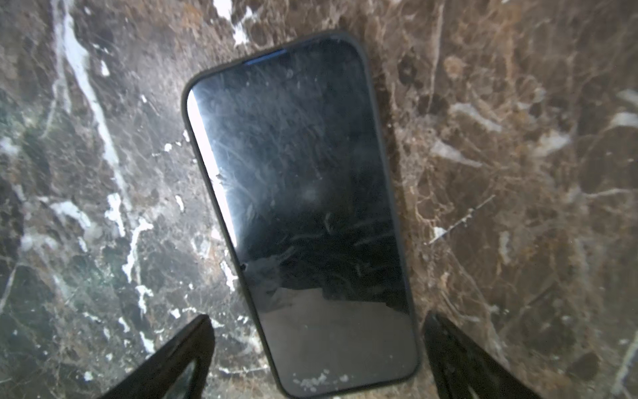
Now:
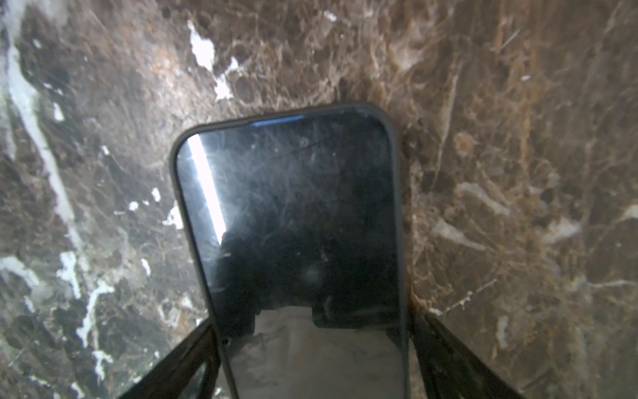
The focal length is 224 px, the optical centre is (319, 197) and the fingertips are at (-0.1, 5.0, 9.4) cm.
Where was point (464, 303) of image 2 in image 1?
[465, 220]
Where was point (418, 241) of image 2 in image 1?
[418, 162]
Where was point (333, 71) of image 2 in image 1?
[333, 11]
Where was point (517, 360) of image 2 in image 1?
[521, 275]
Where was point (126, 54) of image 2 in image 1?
[159, 12]
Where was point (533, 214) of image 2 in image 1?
[523, 129]
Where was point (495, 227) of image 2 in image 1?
[489, 144]
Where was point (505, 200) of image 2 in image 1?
[496, 118]
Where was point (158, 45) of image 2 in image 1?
[184, 2]
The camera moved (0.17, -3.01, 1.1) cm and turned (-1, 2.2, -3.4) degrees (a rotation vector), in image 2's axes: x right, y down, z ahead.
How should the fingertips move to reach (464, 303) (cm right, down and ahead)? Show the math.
In image 1: (465, 220)
Lens distortion: small
Corrected for the turn = (465, 220) rotated by (1, -2.2, 3.4) degrees = (451, 224)
Parallax in y = 224 - 303 = -79 px
Pixels from centre = 224 - 197 = 27 px
Depth = (focal length × move down - pixels from centre × move ahead) / parallax = (224 × (-3.01) - 27 × 1.1) / (-79) = (-674.24 - 29.7) / (-79) = -703.94 / (-79) = 8.9 cm
Right of the camera ≈ 5.8 cm
Down from the camera ≈ 4.0 cm
From the fingertips = (right, down, depth) - fingertips = (5.8, 4.0, 8.9) - (-0.1, 5.0, 9.4) = (5.9, -1.0, -0.5) cm
If I closed now, would that point be between the fingertips? no
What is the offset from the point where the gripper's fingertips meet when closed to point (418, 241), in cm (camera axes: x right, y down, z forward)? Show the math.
In image 1: (418, 162)
Lens distortion: small
Corrected for the turn = (418, 162) rotated by (1, -2.2, 3.4) degrees = (410, 164)
Parallax in y = 164 - 241 = -77 px
Pixels from centre = 164 - 197 = -33 px
Depth = (focal length × move down - pixels from centre × move ahead) / parallax = (224 × (-3.01) - (-33) × 1.1) / (-77) = (-674.24 - (-36.3)) / (-77) = -637.94 / (-77) = 8.3 cm
Right of the camera = (x - centre x) × depth / focal length = (418 - 319) × 8.3 / 224 = 3.7 cm
Down from the camera = (y - centre y) × depth / focal length = (241 - 197) × 8.3 / 224 = 1.6 cm
From the fingertips = (right, down, depth) - fingertips = (3.7, 1.6, 8.3) - (-0.1, 5.0, 9.4) = (3.8, -3.4, -1.1) cm
If I closed now, would that point be between the fingertips? no
